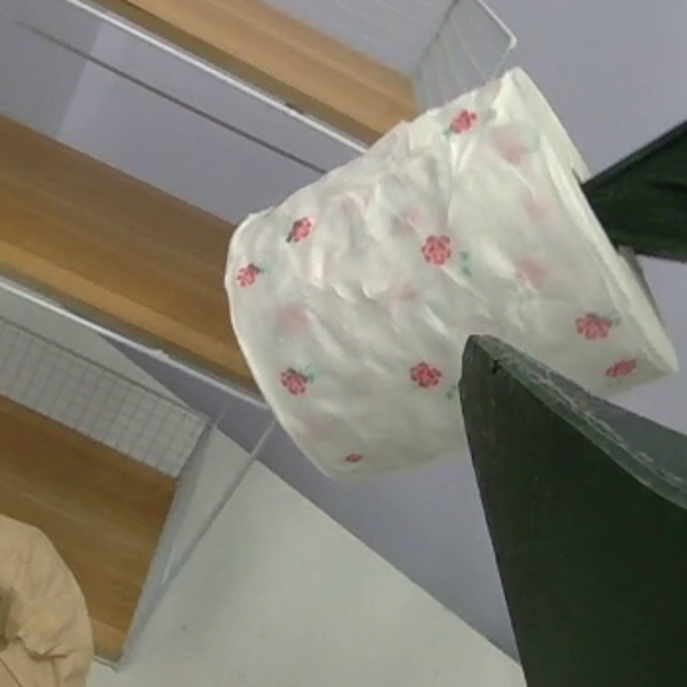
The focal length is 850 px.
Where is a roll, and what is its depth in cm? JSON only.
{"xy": [441, 245], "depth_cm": 24.8}
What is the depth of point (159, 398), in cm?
84.9
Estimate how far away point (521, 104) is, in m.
0.251
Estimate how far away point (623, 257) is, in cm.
24.5
